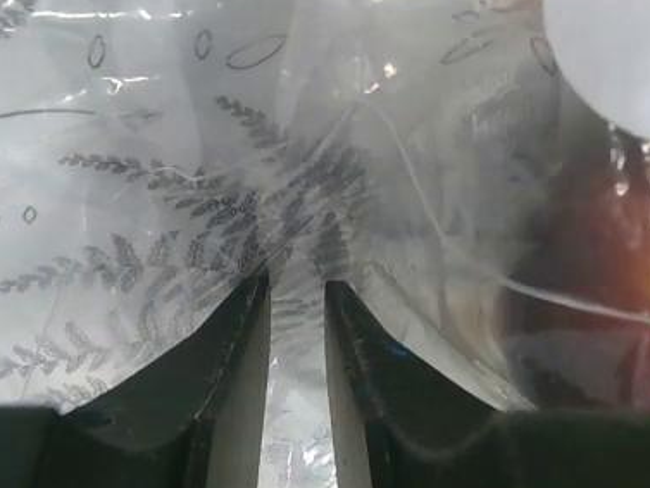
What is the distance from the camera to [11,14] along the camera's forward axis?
0.292ft

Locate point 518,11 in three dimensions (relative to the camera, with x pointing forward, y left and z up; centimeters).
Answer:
(10.7, -3.1, 3.7)

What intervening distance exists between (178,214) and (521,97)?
66mm

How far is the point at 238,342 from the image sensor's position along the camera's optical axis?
0.341 ft

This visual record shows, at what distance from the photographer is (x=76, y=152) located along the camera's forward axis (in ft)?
0.36

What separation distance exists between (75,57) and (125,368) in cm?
8.9

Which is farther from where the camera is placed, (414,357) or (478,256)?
(478,256)

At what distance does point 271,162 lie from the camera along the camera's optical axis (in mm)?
121

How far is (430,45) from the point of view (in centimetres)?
10.9

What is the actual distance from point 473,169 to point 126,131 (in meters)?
0.07

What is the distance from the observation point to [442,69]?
0.371 ft

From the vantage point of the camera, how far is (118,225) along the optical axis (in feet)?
0.41

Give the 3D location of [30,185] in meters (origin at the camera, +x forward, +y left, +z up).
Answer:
(0.113, 0.050, 0.010)

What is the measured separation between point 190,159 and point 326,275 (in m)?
0.05

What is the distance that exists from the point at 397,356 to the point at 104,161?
0.191ft

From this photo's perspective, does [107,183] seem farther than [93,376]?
No

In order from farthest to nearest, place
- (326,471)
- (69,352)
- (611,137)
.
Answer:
(326,471)
(69,352)
(611,137)

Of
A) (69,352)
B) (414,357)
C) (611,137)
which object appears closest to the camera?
(414,357)

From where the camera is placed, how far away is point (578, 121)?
123 millimetres

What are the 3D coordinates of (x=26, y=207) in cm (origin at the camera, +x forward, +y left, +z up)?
(11.7, 5.3, 0.6)

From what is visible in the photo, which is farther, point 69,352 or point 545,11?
point 69,352

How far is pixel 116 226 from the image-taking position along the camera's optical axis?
0.13 metres
